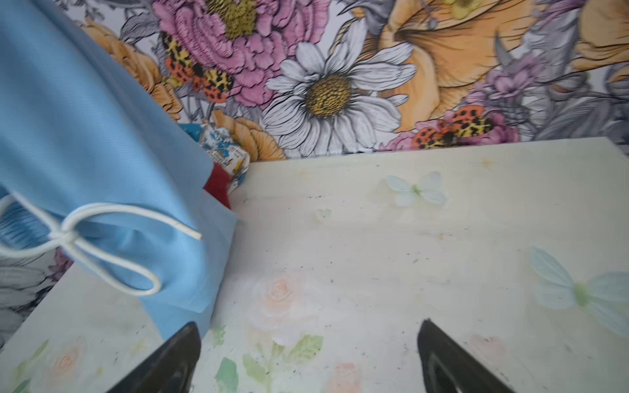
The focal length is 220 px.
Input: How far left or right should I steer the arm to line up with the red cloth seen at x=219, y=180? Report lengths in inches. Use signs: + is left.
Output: +7.2
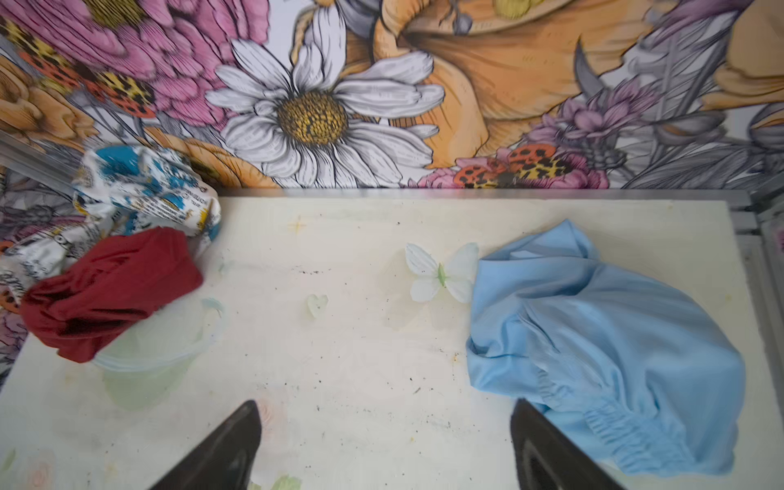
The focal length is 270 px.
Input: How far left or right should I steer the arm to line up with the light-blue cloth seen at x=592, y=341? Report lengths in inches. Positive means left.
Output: -6.6
